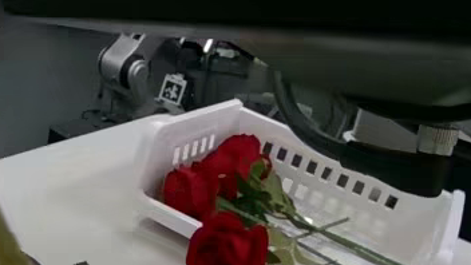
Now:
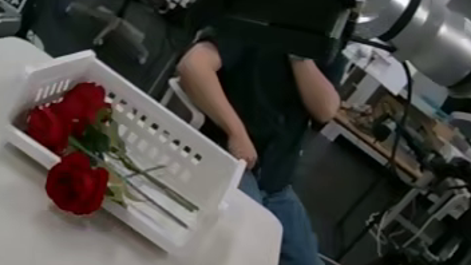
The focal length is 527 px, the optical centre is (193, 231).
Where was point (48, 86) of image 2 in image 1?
[188, 144]
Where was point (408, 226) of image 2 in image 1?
out of view
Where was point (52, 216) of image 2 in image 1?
out of view
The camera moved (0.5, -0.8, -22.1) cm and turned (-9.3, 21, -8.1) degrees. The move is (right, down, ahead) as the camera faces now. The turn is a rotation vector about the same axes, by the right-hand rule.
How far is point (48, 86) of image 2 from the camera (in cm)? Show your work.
In image 1: (188, 144)
Lens distortion: small
Without the rotation = (188, 144) rotated by (9.3, -21, 8.1) degrees = (1, 28)
Shift in y = 28 - 86 = -58 px
Pixels from centre = 28 - 231 = -203 px
Depth = (focal length · move down - pixels from centre · move ahead) / shift = (527 · (-0.8) - (-203) · (-22.1)) / (-58) = (-421.6 - 4486.3) / (-58) = -4907.9 / (-58) = 84.6 cm
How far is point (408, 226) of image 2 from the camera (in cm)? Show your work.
In image 1: out of view, so can't triangulate
Estimated depth ≈ 425.7 cm
